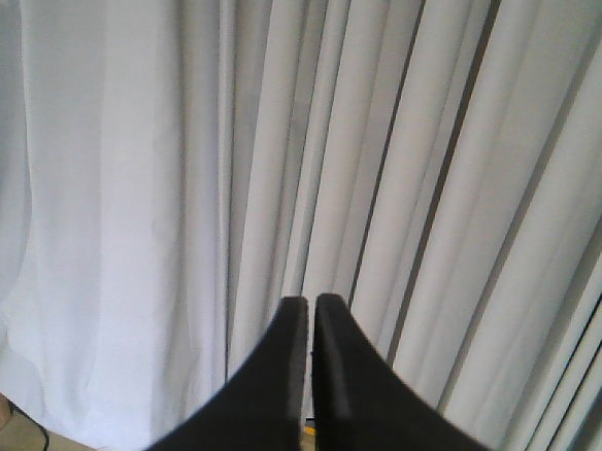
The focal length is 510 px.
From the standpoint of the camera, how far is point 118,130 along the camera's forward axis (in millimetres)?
888

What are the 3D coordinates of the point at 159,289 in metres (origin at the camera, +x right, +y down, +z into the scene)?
(-0.264, 0.120, 0.972)

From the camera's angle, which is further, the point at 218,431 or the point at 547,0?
the point at 547,0

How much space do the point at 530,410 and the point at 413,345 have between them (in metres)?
0.251

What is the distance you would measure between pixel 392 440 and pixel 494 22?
860mm

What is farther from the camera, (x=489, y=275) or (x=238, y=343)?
(x=238, y=343)

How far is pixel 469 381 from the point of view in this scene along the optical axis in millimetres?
1020

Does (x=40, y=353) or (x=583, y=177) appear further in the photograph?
(x=40, y=353)

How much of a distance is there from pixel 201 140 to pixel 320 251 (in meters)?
0.300

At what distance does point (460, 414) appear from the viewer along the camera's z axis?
3.580ft

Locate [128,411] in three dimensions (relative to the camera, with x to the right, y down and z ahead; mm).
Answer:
(-351, 380, 1079)

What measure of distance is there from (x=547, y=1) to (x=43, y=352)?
109.6cm

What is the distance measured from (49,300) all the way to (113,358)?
0.561ft

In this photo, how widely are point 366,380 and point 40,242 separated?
0.976 m

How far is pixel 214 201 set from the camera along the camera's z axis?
38.78 inches

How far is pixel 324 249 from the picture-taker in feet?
3.156

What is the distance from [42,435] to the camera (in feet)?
4.059

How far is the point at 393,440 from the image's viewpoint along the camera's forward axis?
0.214 ft

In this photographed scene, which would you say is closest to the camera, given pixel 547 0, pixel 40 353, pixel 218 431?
pixel 218 431

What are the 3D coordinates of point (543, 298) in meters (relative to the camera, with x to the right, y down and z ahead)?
(0.445, 0.133, 0.935)

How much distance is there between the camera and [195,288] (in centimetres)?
105.7

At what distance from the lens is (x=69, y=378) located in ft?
3.460

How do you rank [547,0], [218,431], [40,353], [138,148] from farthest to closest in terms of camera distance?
1. [40,353]
2. [138,148]
3. [547,0]
4. [218,431]
